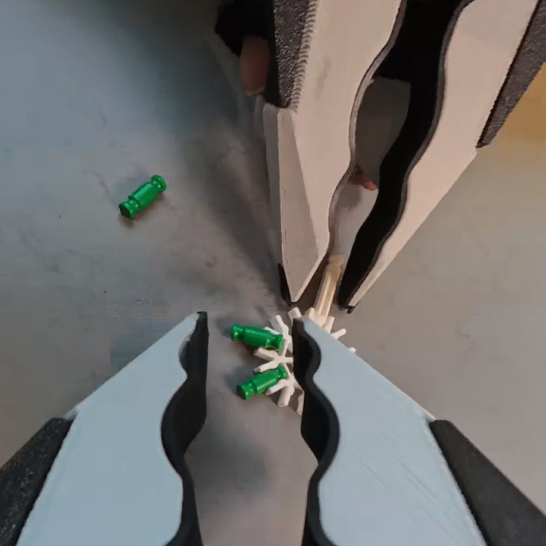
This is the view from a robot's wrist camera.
Operator: depth from camera for the spot at pixel (346, 156)
Robot: That's 5.9 inches.
Operator: Kindly provide the distance between the spot at pixel (160, 418) and the spot at pixel (88, 94).
Robot: It's about 5.3 inches.
Operator: Find which of the spot at pixel (88, 94) and the spot at pixel (320, 409) lies farther from the camera.
Robot: The spot at pixel (88, 94), it's more distant.
Operator: what is distance between the spot at pixel (343, 467) and the spot at pixel (320, 409)
Robot: I'd say 0.8 inches.
Operator: Quick one: depth of the spot at pixel (432, 90)?
Robot: Looks like 6.1 inches.
Operator: Determine the distance from the spot at pixel (346, 156) to the spot at pixel (432, 90).
Robot: Somewhere around 1.2 inches.
Operator: Does the gap between the lens and the spot at pixel (160, 418) exceed 2 inches? Return a boolean.
Robot: True
